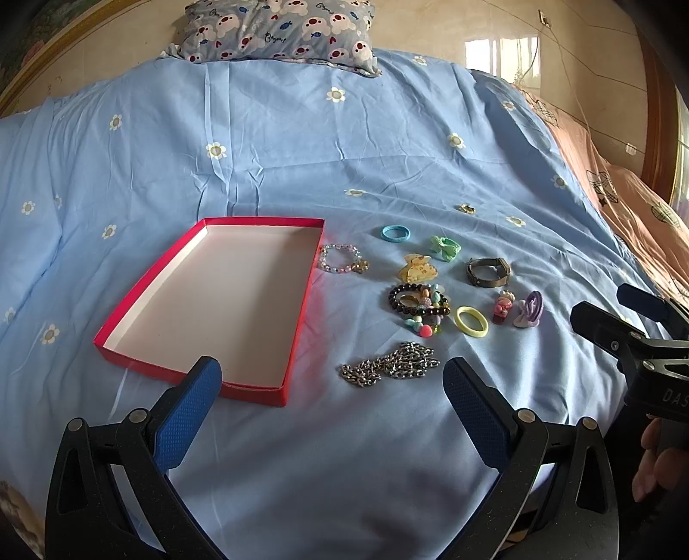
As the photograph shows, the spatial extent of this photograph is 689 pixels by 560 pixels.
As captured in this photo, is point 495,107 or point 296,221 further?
point 495,107

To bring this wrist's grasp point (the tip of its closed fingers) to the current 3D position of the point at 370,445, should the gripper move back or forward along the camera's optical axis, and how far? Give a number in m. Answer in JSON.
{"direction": "forward", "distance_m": 0.026}

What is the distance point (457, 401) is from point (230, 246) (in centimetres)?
37.0

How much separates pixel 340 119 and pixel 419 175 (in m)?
0.23

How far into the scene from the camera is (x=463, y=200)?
0.49 meters

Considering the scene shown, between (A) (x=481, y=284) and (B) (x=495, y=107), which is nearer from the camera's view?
(A) (x=481, y=284)

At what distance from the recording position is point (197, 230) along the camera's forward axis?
1.273ft

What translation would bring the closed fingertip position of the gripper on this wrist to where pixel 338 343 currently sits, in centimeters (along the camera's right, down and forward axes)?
(0.6, 1.9, 10.4)

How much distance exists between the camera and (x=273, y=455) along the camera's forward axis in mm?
152

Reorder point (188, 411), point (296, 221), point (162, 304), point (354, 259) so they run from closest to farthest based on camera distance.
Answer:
point (188, 411)
point (162, 304)
point (354, 259)
point (296, 221)

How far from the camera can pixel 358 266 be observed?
1.096 feet

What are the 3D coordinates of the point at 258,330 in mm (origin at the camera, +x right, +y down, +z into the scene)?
(-72, 45, 250)

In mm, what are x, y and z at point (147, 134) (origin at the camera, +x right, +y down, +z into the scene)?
(-439, -356, 445)

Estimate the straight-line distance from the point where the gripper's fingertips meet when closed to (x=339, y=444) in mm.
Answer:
81

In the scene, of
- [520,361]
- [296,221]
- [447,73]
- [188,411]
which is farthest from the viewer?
[447,73]

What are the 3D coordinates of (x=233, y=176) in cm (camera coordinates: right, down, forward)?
(-21.5, -23.3, 52.1)

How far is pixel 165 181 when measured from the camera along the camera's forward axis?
1.608 feet

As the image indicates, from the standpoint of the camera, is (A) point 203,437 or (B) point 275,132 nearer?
(A) point 203,437

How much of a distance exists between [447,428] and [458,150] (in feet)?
2.10

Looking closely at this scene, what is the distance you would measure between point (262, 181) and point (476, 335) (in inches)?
19.91

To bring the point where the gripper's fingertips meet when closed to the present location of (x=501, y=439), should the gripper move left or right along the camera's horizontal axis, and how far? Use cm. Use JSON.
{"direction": "right", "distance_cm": 5.1}

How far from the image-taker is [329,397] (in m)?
0.19

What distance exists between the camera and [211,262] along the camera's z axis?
348 millimetres

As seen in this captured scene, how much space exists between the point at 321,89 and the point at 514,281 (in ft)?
1.95

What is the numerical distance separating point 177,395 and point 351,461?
5.03 inches

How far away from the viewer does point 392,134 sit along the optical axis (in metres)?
0.56

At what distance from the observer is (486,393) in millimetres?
75
